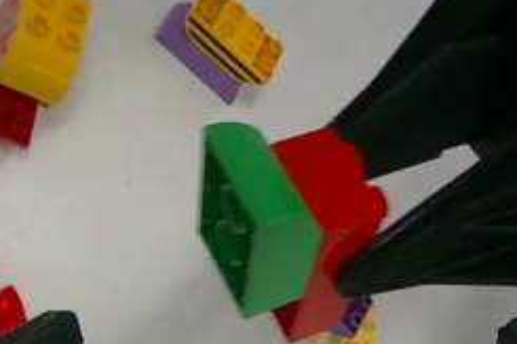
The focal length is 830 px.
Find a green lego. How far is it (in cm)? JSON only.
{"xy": [258, 226], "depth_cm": 18.8}
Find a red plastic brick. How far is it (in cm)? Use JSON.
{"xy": [323, 163], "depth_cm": 21.8}
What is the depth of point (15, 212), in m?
0.40
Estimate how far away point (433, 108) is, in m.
0.25
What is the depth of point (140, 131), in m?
0.47
